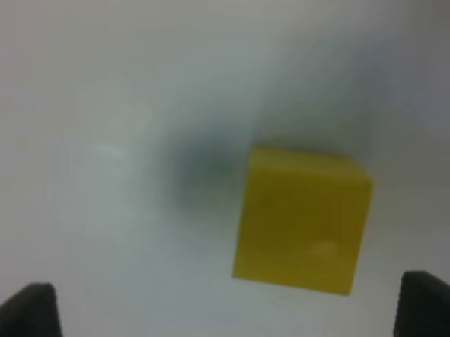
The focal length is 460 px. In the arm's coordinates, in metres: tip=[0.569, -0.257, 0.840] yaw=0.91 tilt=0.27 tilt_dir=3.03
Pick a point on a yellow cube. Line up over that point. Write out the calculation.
Yellow cube: at (301, 221)
Spot straight below the gripper: (231, 235)
Error right in the picture: about 0.023 m
Error up in the picture: about 0.015 m
Picture right, in the arm's axes = (cos(yaw), sin(yaw)) = (cos(0.91), sin(0.91)) = (0.614, 0.790)
Picture up, in the arm's axes = (-sin(yaw), cos(yaw)) = (-0.790, 0.614)
Move = error right * picture right + error up * picture up = 0.023 * (0.614, 0.790) + 0.015 * (-0.790, 0.614) = (0.002, 0.027) m
Target = tip + move = (0.569, -0.257) + (0.002, 0.027) = (0.571, -0.230) m
Length of the move = sqrt(0.002^2 + 0.027^2) = 0.027 m
Lined up already (within 0.02 m)? 0.027 >= 0.02, so no
